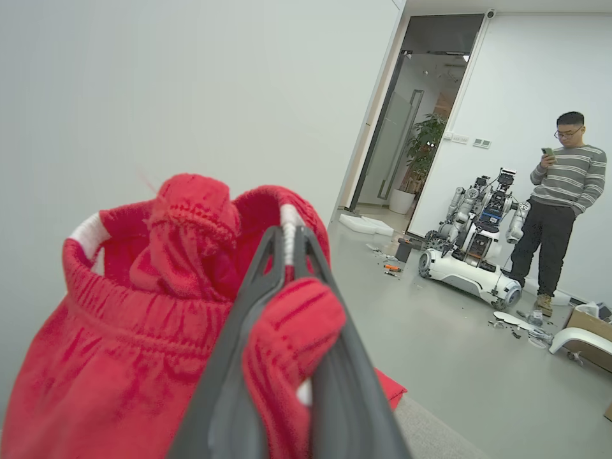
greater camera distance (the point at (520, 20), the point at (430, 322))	The point at (520, 20)
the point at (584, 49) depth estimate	95.1 inches
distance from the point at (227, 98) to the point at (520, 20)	126.0 inches
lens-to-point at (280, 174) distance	33.4 inches
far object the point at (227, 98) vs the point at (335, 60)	The point at (335, 60)
